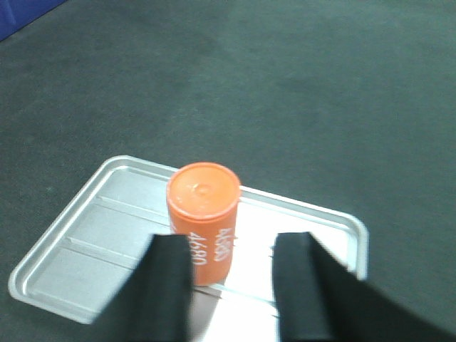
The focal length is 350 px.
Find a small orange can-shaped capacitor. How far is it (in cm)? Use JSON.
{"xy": [203, 192], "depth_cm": 21.5}
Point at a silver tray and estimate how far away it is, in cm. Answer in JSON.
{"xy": [87, 252], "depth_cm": 27.0}
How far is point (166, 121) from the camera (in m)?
0.386
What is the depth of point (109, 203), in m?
0.303
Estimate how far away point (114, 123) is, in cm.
37.8
